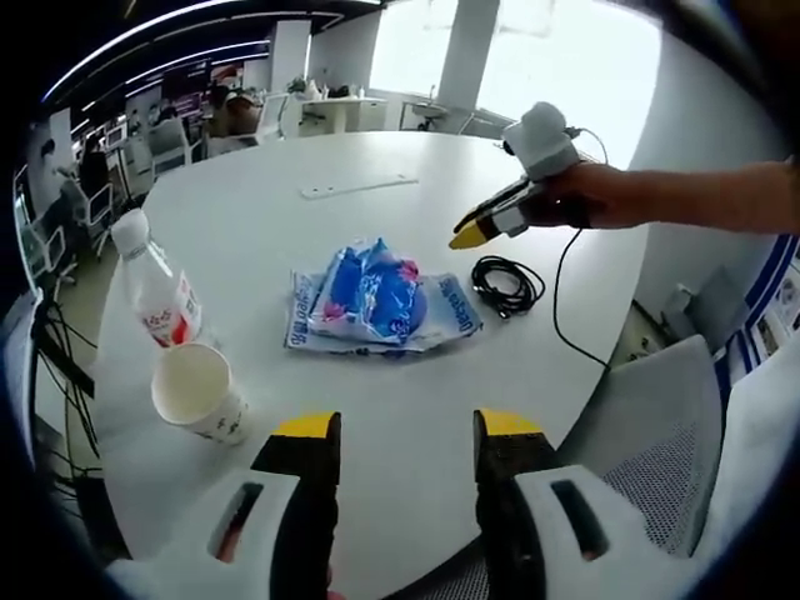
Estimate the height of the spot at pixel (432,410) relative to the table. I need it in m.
0.000
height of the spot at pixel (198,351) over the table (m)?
0.075
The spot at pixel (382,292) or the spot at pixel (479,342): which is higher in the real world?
spot at pixel (382,292)
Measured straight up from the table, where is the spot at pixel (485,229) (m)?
0.099
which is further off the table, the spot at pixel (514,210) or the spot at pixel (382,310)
spot at pixel (514,210)
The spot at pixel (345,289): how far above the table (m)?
0.027
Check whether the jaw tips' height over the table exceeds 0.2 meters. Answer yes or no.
No
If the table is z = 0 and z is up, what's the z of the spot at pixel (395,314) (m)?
0.018
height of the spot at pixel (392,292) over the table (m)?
0.020
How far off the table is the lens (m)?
0.231
